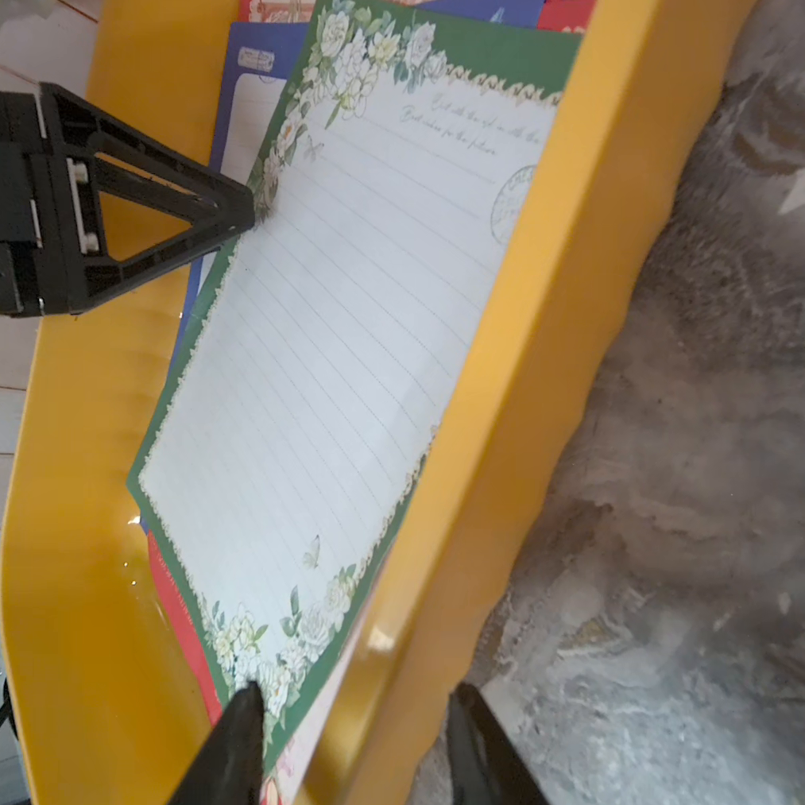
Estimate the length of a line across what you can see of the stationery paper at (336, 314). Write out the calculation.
Real size ≈ 24.3 cm
Edge pixels: (203, 660), (452, 17)
Apparent size = √((452 − 203)² + (660 − 17)²) = 690 px
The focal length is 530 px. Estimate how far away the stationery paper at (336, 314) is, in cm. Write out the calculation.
Depth = focal length × real size ÷ apparent size = 530 × 24.3 ÷ 690 = 18.7 cm
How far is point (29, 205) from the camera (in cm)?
16.1
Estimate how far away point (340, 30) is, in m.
0.201
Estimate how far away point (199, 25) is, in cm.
24.6
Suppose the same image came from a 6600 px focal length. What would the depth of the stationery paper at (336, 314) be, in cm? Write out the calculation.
Depth = focal length × real size ÷ apparent size = 6600 × 24.3 ÷ 690 = 232.4 cm
